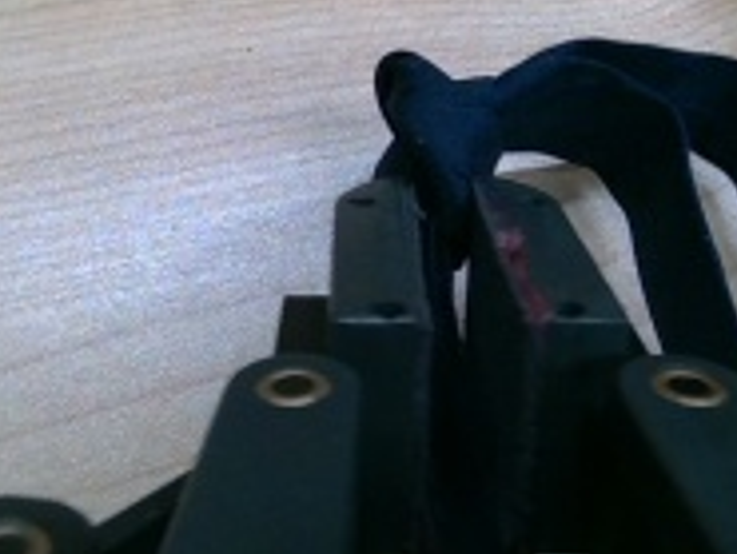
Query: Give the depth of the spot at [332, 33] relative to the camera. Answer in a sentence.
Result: The spot at [332, 33] has a depth from the camera of 12.6 centimeters.
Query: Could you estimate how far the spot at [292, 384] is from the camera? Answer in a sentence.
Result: The distance from the camera to the spot at [292, 384] comes out to 7.0 centimeters.
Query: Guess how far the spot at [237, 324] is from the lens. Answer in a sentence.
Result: The camera sees the spot at [237, 324] at a depth of 11.1 centimeters.
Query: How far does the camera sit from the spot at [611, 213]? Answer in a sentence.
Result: The z-distance from the camera to the spot at [611, 213] is 10.7 centimeters.
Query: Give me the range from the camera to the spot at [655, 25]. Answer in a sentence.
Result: The camera is separated from the spot at [655, 25] by 13.1 centimeters.
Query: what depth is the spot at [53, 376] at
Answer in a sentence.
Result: The range from the camera to the spot at [53, 376] is 10.7 centimeters.
